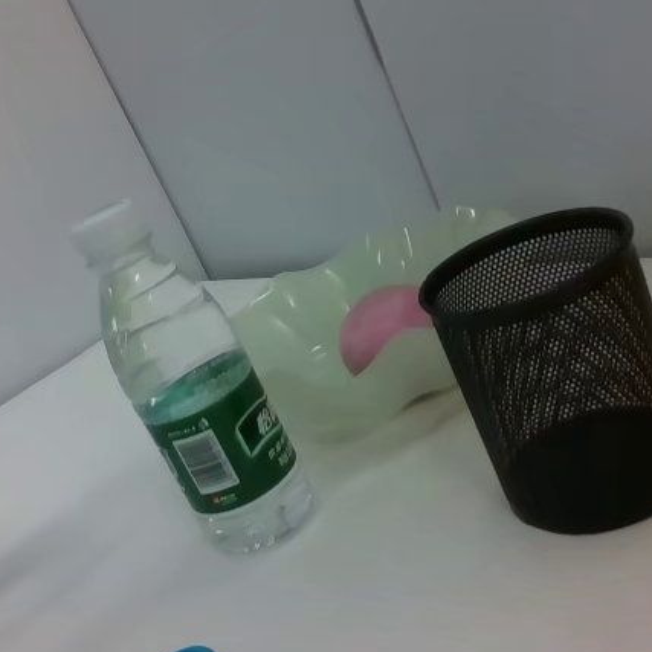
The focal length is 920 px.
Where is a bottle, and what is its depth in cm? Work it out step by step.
Position in the image: (200, 408)
Edges: (97, 214), (279, 541)
Size in the image = sqrt((279 - 97)**2 + (541 - 214)**2) = 374 px
True size ~ 17.8 cm
Distance from the camera = focal length * true size / size in the image = 920 * 17.8 / 374 = 43.8 cm
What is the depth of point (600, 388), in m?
0.34
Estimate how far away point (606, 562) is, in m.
0.34
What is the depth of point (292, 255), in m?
0.88
